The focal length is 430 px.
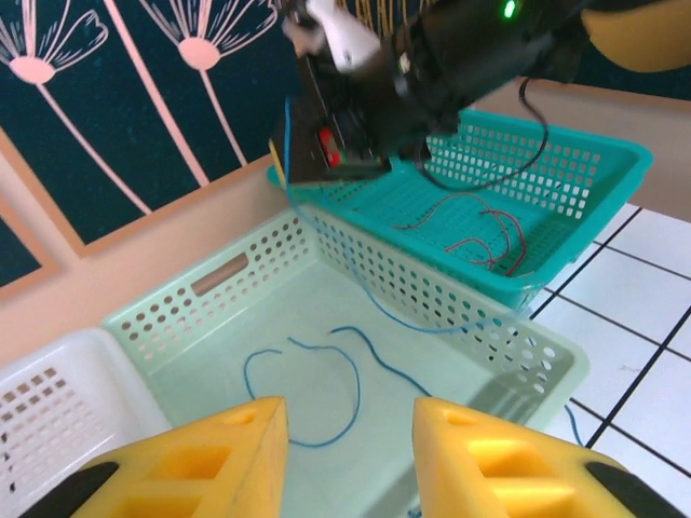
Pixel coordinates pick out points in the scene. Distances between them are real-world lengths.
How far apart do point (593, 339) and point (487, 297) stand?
0.133 metres

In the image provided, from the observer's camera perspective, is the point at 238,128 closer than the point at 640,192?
Yes

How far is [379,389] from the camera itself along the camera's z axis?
38.7cm

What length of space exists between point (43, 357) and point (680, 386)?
0.519 metres

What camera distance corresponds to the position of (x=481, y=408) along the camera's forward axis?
14.05 inches

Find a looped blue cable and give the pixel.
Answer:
[357,380]

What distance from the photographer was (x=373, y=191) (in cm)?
62.5

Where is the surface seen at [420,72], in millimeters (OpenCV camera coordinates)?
(40, -97, 219)

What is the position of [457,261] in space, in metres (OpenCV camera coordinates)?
(0.092, 0.000, 0.346)

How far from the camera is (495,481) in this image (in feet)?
0.198

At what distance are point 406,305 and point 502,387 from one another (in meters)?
0.117

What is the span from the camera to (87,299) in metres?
0.470

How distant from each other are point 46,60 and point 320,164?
0.291m

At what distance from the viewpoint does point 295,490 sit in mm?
331

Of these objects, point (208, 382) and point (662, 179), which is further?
point (662, 179)

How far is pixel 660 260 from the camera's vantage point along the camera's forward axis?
449mm

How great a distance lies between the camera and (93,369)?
0.356 m

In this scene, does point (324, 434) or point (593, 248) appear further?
point (593, 248)

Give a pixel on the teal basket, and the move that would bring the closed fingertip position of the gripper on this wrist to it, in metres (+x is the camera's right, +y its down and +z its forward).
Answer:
(605, 172), offset (0.280, -0.130, 0.362)
